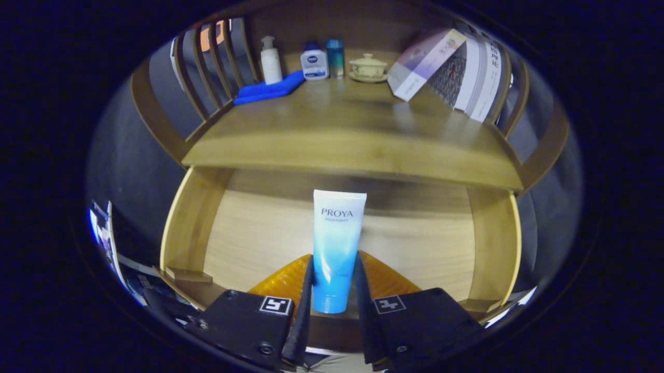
**I'm checking: the lidded cup at 368,66 further than 0.1 m from the camera?**
Yes.

**For the log: distance between the lidded cup at 368,66 and the surface at 282,186 (m)? Roughly is fine.**
0.33 m.

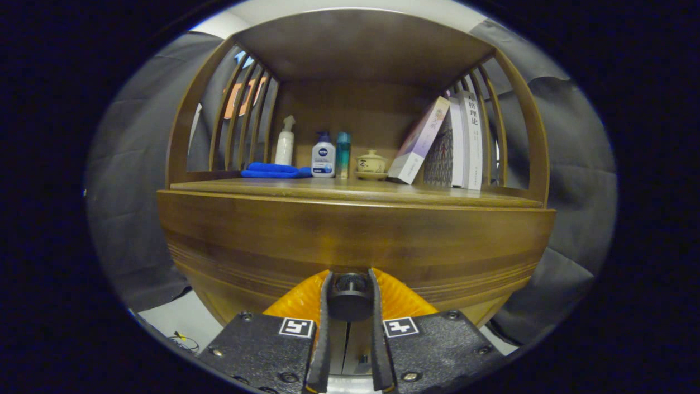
**I'm checking: the white spray bottle at 285,143 further than 0.8 m from the camera?**
No.

**For the log: distance between the folded blue cloth at 272,171 and the white pump bottle at 323,156 (m)? Roughly is fine.**
0.14 m.

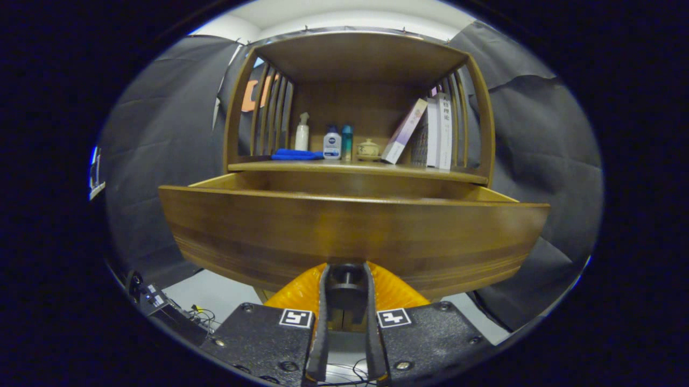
**I'm checking: the small teal bottle at 347,142 further than 0.4 m from the camera?**
Yes.

**For the log: distance between the leaning book at 403,131 and the wooden cabinet at 359,102 (m)? Roughly is fine.**
0.26 m.

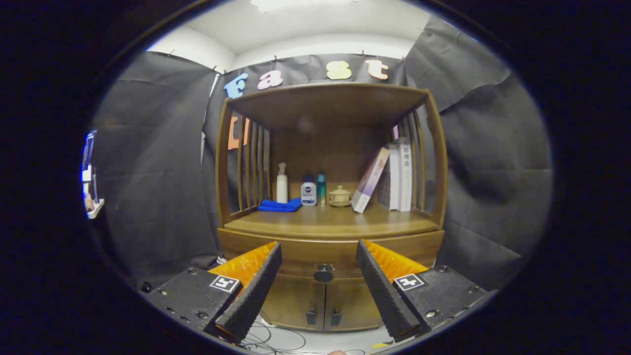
**I'm checking: the surface at 302,213 further than 0.25 m from the camera?**
Yes.

**For the log: distance between the countertop at 330,222 and the surface at 302,213 (m)? Roughly is fine.**
0.13 m.

